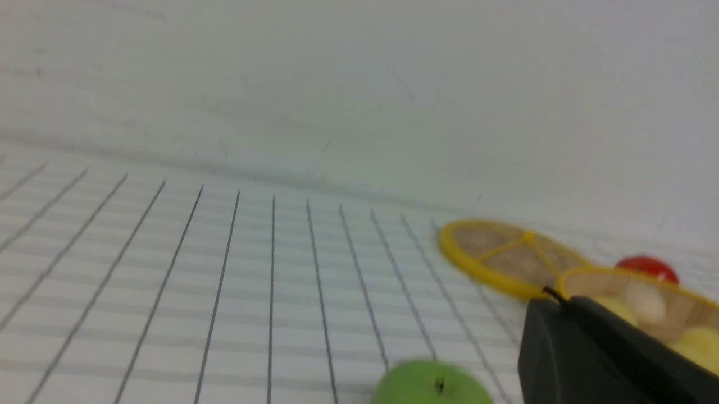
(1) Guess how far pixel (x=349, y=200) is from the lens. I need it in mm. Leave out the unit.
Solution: 715
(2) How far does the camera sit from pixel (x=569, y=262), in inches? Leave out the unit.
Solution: 24
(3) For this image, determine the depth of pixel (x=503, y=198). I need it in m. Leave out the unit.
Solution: 0.79
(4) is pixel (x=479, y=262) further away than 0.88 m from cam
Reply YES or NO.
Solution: NO.
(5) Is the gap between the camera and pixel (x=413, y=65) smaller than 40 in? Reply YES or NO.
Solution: YES.
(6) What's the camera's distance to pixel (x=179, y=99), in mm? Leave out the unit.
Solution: 650
